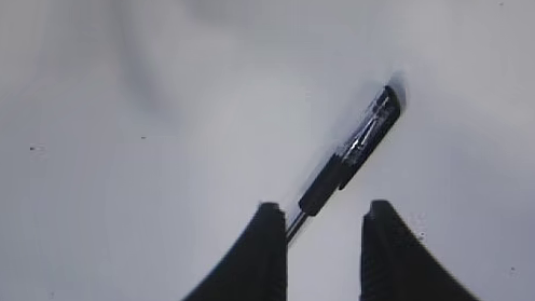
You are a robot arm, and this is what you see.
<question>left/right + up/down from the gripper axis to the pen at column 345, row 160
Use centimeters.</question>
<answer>1 centimetre to the right / 4 centimetres down</answer>
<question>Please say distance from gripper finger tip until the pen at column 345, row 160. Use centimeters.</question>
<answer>11 centimetres</answer>
